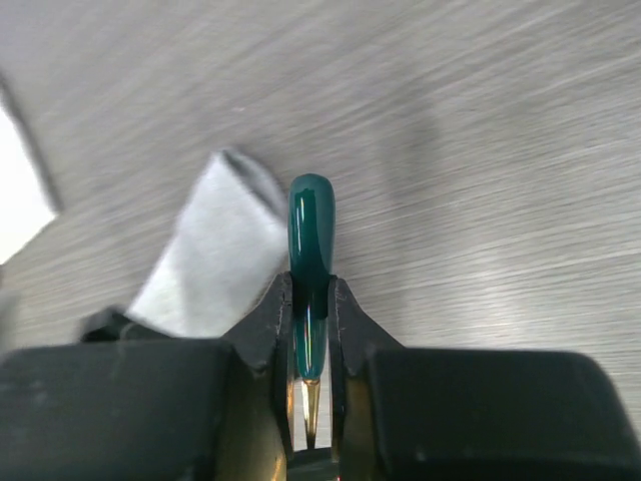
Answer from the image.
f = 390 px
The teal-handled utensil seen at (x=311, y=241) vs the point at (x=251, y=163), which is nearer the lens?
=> That's the teal-handled utensil seen at (x=311, y=241).
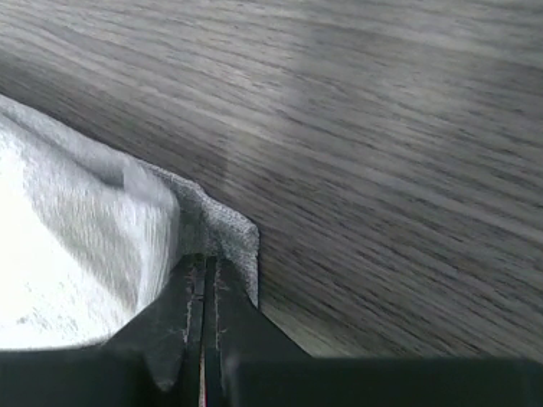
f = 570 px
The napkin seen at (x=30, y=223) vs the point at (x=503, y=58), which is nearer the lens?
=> That's the point at (x=503, y=58).
